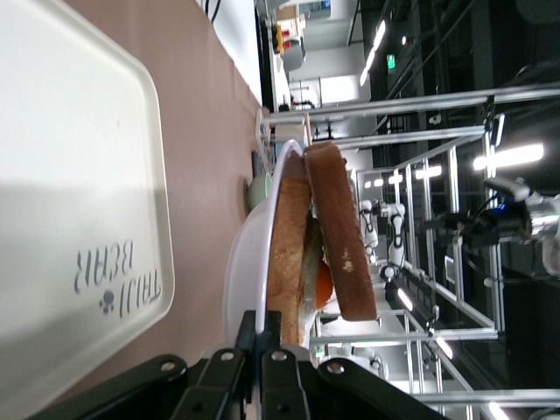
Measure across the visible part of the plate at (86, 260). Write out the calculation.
Physical size ≈ 27.3 cm
Edges: (87, 21), (87, 373)
Size in pixels = 373 − 21 = 352 px
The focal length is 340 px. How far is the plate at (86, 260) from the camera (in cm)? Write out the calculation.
Distance = focal length × physical size / size in pixels = 340 × 27.3 / 352 = 26.4 cm
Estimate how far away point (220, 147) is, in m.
0.672
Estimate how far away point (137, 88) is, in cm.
35.5
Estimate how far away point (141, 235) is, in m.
0.343
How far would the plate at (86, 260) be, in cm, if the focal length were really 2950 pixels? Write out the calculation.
Distance = focal length × physical size / size in pixels = 2950 × 27.3 / 352 = 228.8 cm
